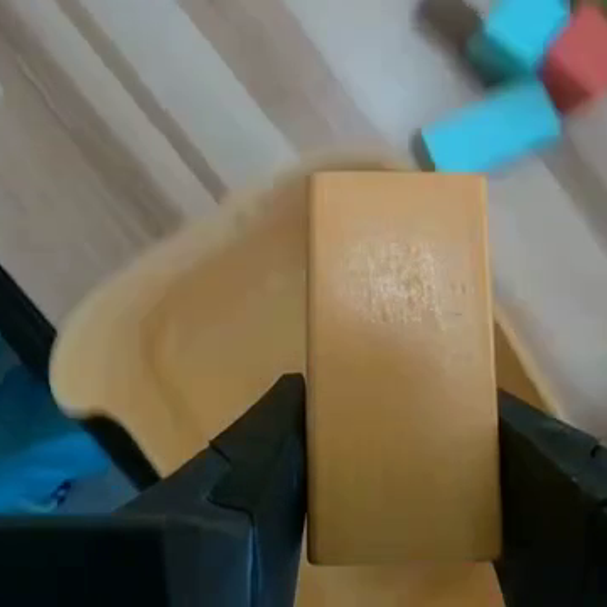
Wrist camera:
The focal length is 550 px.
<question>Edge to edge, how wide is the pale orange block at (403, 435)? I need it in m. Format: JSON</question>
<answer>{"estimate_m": 0.029}</answer>
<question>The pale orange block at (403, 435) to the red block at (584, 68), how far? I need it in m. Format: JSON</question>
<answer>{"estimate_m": 0.217}</answer>
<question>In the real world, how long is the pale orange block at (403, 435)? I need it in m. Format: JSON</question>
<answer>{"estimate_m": 0.062}</answer>
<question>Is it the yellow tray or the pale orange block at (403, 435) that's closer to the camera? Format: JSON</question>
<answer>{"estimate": "pale orange block"}</answer>
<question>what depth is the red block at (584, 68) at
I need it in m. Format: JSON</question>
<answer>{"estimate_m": 0.234}</answer>
